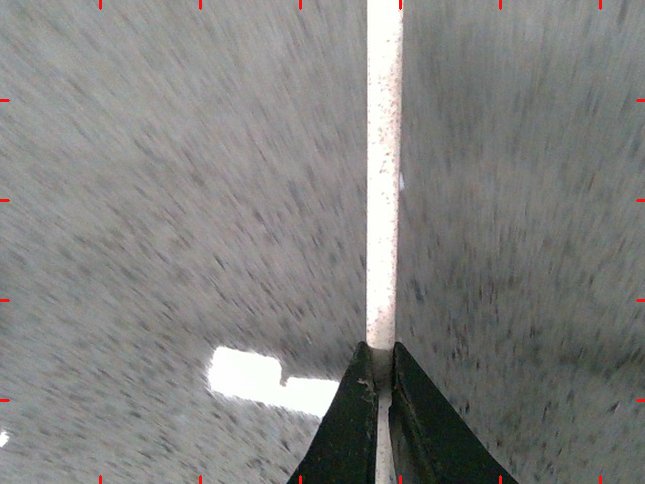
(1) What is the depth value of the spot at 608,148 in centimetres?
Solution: 14.4
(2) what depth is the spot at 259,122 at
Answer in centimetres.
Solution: 16.9
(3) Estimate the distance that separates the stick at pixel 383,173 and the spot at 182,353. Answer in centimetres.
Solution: 12.0
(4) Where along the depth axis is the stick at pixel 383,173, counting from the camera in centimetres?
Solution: 8.3
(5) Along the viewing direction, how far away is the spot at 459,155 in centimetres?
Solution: 15.3
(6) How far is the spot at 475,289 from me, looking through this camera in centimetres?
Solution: 14.9
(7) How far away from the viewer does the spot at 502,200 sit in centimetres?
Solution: 14.9
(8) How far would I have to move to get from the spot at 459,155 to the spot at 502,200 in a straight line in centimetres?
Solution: 2.1
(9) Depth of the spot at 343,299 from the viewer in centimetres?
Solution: 15.7
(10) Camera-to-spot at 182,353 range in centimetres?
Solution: 16.8
